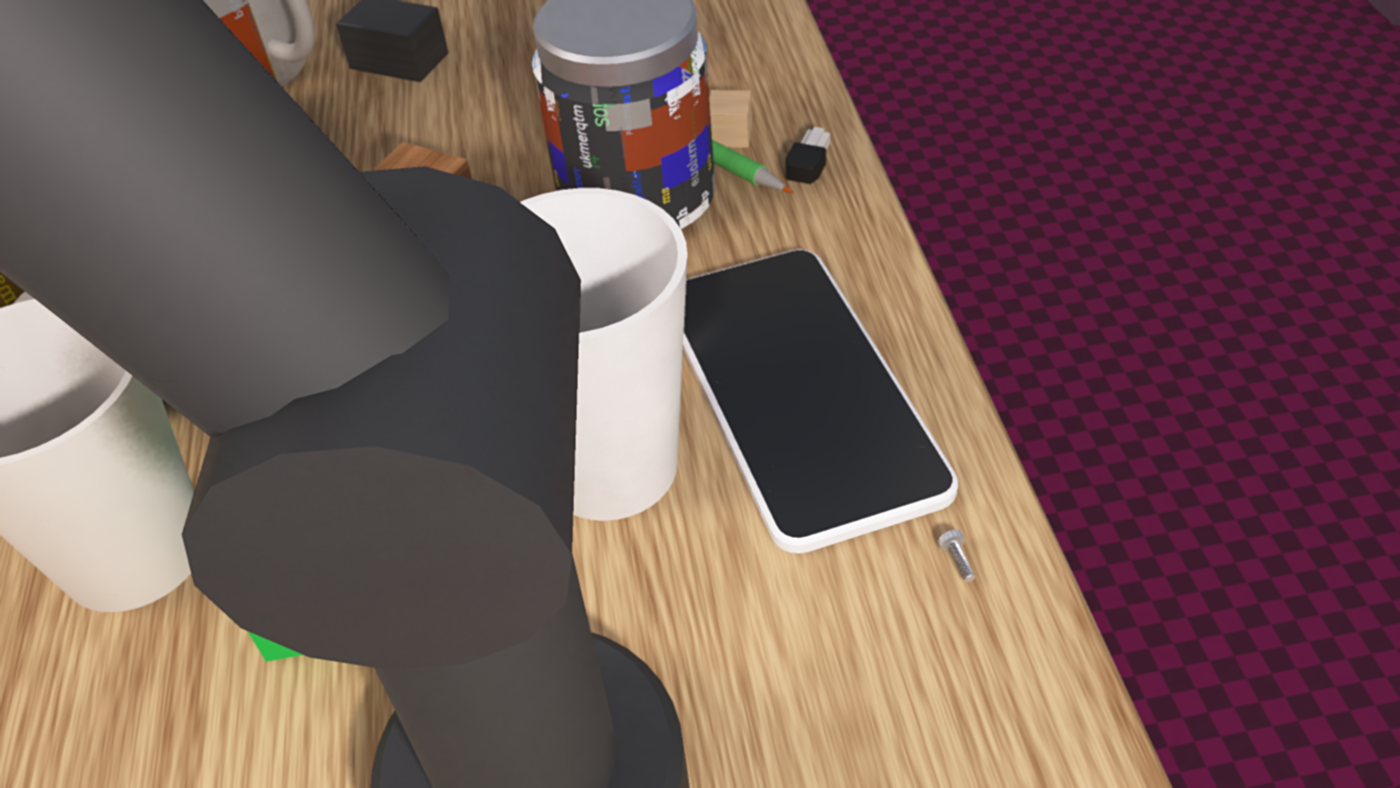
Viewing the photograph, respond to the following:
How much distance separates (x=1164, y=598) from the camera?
1402mm

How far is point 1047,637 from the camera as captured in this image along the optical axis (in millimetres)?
440

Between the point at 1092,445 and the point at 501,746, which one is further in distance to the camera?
the point at 1092,445

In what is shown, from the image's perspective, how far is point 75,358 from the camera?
1.509 ft

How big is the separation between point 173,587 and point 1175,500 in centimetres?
127.4

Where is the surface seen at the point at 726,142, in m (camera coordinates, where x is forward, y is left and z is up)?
(0.645, -0.014, 0.130)

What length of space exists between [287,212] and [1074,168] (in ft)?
6.123

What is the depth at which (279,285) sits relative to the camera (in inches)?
8.43

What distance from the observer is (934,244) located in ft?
6.016

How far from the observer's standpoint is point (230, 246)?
0.207 metres

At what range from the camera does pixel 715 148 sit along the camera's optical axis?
63.1 centimetres

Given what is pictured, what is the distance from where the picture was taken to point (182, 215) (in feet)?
0.657

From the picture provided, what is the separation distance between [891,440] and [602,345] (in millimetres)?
145

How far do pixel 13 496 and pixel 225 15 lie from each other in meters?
0.285

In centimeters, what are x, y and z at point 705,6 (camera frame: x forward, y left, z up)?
(74.4, -0.3, 23.1)

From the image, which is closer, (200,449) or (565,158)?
(200,449)

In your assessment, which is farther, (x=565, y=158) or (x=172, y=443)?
(x=565, y=158)
